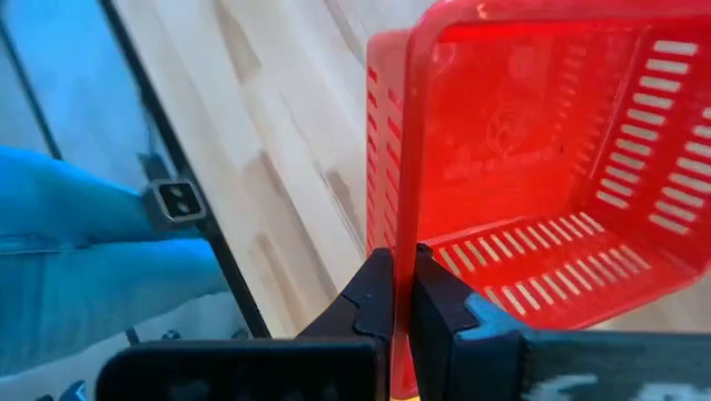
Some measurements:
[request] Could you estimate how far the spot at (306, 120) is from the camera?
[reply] The camera is 33.7 centimetres from the spot at (306, 120).
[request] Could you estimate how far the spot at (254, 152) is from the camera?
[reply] The camera is 36.2 centimetres from the spot at (254, 152).
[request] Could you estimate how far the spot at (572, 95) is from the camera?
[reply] The camera is 18.1 centimetres from the spot at (572, 95).
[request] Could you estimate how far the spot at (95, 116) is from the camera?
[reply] The camera is 165.2 centimetres from the spot at (95, 116).
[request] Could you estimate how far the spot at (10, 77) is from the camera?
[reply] The camera is 177.6 centimetres from the spot at (10, 77).
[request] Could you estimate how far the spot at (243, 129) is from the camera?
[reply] The camera is 36.6 centimetres from the spot at (243, 129).
